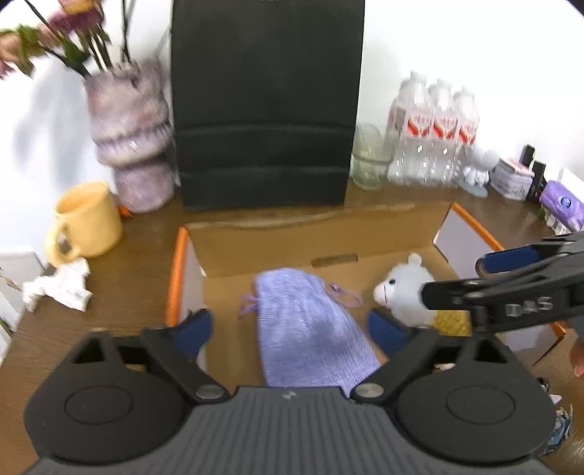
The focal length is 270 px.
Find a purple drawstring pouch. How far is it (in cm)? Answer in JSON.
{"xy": [310, 333], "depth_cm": 22.5}
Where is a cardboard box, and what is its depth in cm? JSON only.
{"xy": [306, 240], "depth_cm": 29.6}
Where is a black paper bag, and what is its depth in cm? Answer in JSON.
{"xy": [266, 109], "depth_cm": 33.0}
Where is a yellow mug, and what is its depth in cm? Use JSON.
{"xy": [85, 221], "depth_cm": 28.6}
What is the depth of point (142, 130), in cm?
31.8
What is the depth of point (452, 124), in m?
0.414
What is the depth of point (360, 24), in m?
0.255
